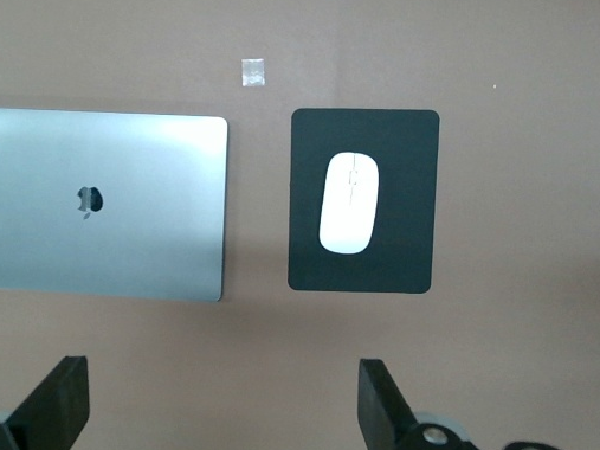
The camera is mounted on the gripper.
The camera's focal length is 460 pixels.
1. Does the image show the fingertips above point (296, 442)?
Yes.
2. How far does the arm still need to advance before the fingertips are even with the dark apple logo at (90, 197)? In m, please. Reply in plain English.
Roughly 0.363 metres ahead of the tips.
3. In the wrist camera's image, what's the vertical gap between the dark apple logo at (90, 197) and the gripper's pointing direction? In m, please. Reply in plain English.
0.029 metres up in the tool frame.
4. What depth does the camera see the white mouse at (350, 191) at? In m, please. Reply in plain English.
0.517 metres, roughly.
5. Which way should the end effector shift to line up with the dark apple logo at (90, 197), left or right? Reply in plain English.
I'd say left.
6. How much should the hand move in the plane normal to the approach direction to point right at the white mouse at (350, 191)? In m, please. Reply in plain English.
Move 0.119 metres right and 0.036 metres up to align with the white mouse at (350, 191).
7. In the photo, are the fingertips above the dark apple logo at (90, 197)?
No.
